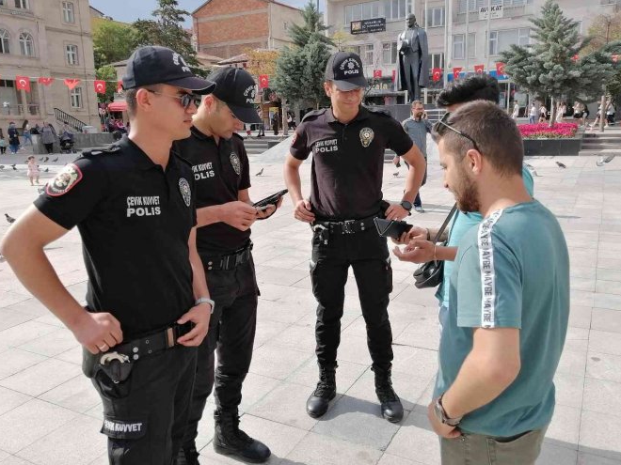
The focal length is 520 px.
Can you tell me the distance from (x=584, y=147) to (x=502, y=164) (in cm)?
2226

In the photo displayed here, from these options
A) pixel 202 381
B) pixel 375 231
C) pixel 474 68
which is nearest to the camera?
pixel 202 381

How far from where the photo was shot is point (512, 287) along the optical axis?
1373 mm

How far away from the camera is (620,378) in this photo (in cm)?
375

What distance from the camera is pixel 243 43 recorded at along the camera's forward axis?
56166 mm

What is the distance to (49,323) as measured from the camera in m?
5.02

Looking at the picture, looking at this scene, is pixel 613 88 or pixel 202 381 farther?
pixel 613 88

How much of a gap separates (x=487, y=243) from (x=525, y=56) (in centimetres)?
2576

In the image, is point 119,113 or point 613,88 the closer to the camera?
point 613,88

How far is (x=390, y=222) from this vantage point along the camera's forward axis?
8.37 ft

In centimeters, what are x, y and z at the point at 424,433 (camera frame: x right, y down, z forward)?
(69, 121, 313)

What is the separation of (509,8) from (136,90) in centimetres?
4467

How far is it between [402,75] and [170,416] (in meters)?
15.8

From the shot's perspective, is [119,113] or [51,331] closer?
[51,331]

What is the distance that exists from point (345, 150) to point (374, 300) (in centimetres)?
98

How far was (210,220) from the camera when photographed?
8.55 feet

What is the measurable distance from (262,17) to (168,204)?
188 ft

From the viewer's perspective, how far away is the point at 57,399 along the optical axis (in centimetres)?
362

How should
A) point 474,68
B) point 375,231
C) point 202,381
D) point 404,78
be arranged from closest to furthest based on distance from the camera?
point 202,381, point 375,231, point 404,78, point 474,68

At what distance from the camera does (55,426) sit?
10.8ft

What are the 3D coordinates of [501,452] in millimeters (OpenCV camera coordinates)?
(589, 677, 1603)

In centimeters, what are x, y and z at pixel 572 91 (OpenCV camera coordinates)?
(1191, -642, 2362)

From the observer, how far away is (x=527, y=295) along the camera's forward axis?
144cm
